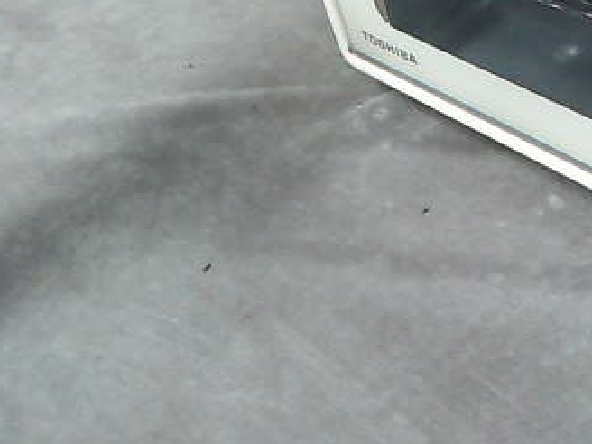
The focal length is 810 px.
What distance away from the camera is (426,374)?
0.371m

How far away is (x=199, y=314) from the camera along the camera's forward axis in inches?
17.04

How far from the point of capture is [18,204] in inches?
20.80

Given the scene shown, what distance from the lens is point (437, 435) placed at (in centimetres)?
35.0

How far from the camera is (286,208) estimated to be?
46.2 centimetres

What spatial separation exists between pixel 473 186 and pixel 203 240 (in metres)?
0.153

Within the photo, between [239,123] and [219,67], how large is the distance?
0.192 ft

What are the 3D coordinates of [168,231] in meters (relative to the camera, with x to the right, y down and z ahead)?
(-0.071, 0.006, 0.477)

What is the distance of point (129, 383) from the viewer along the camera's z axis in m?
0.419

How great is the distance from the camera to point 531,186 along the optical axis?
1.381 ft

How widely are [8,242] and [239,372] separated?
0.186 metres

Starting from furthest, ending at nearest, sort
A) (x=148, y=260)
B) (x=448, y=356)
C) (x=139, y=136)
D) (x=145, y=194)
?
(x=139, y=136) → (x=145, y=194) → (x=148, y=260) → (x=448, y=356)

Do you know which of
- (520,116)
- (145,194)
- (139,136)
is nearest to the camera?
(520,116)

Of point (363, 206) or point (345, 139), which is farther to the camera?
point (345, 139)

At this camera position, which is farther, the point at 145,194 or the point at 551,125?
the point at 145,194

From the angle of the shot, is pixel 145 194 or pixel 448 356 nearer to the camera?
pixel 448 356

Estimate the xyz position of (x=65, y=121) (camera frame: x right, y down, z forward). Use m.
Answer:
(-0.149, -0.064, 0.568)

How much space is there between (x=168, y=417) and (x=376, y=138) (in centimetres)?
19.5

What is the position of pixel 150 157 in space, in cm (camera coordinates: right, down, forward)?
(-8.8, -3.9, 52.2)

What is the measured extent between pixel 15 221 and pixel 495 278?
29.5 centimetres

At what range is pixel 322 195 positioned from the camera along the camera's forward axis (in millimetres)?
460

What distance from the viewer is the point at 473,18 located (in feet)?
1.598

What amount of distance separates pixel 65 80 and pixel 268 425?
1.055 ft
